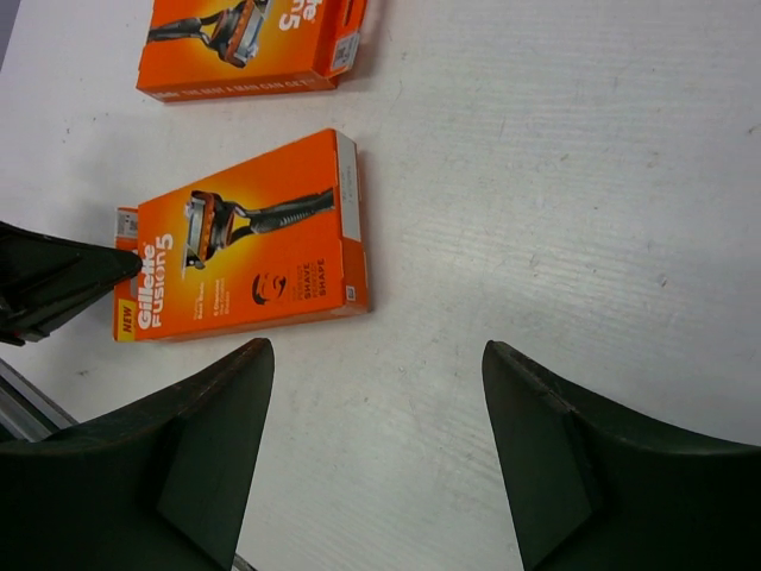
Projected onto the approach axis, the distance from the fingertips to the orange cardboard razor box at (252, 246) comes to 112 mm.
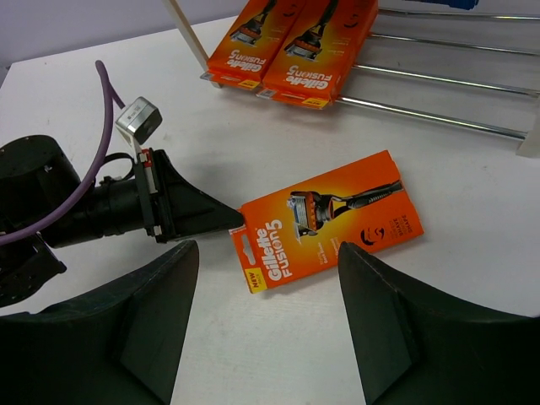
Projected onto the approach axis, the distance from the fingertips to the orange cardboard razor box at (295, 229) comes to 132 mm.
